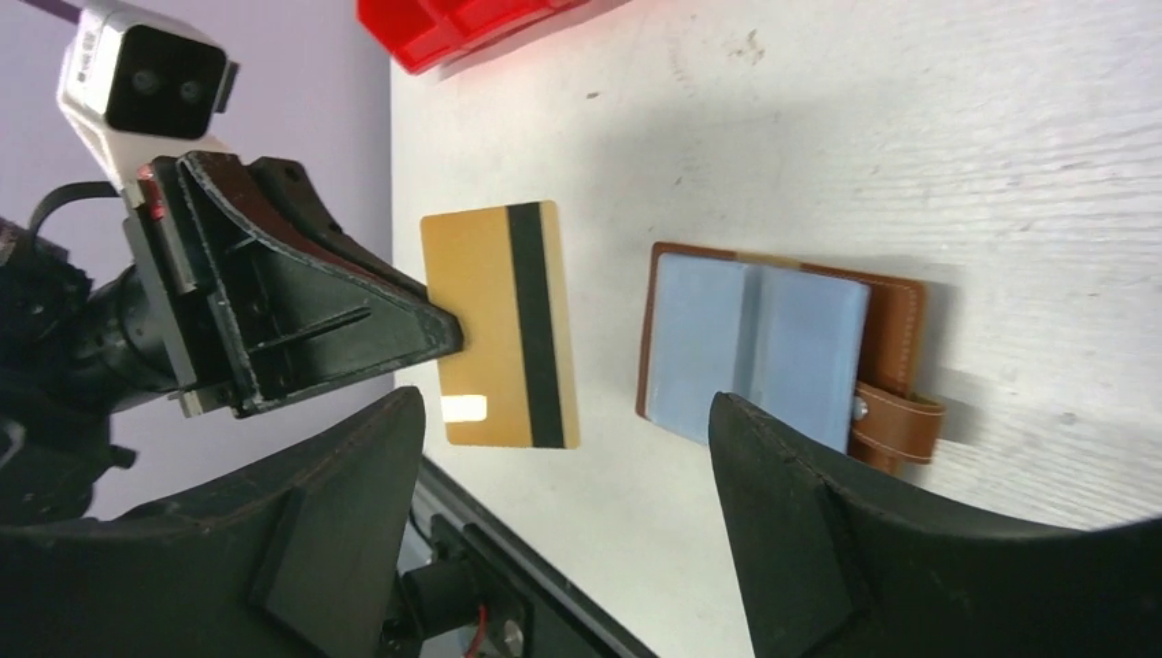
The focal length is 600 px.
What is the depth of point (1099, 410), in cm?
18.6
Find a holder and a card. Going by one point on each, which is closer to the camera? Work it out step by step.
Holder: at (761, 343), depth ≈ 27.7 cm
Card: at (480, 315), depth ≈ 21.1 cm
Comparison: 21.1 < 27.7
Answer: card
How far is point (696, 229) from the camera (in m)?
0.320
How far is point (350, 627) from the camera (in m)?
0.101
